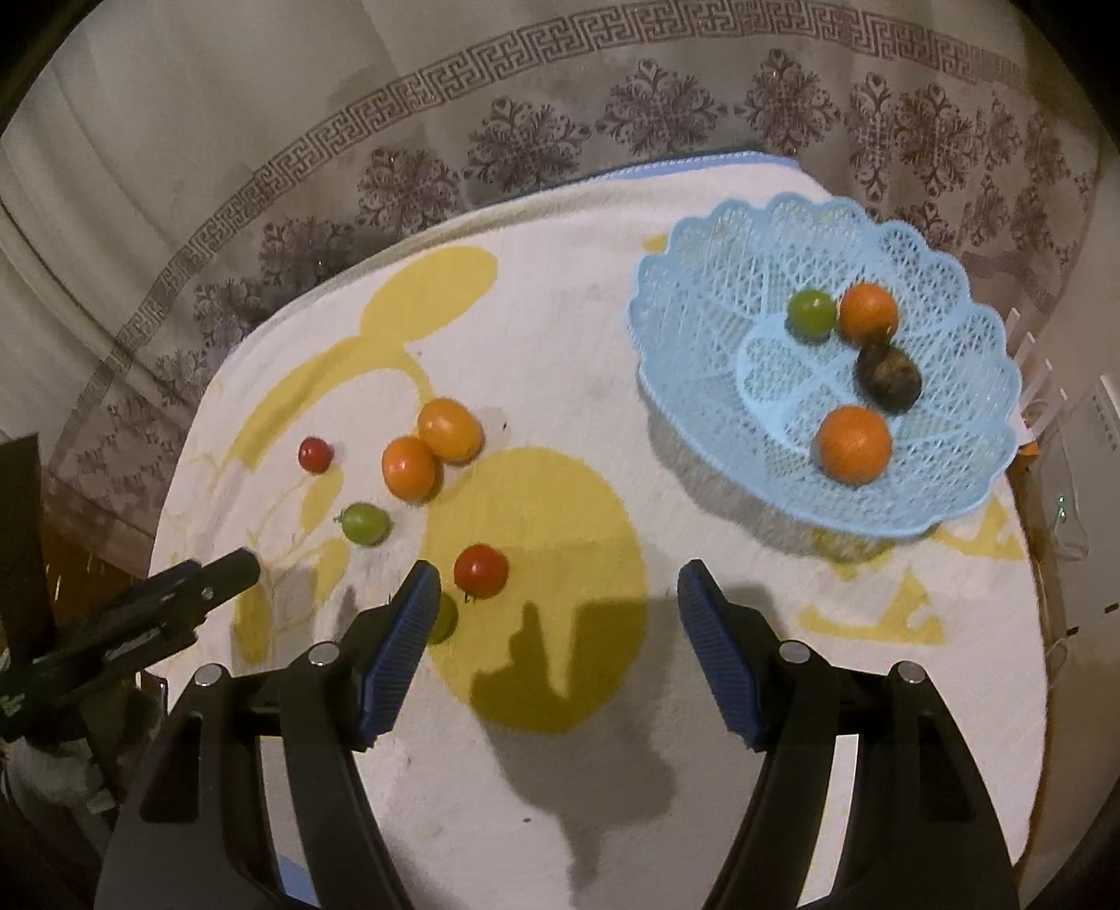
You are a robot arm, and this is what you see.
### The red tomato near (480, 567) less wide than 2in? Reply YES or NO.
YES

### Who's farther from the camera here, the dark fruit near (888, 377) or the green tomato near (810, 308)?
green tomato

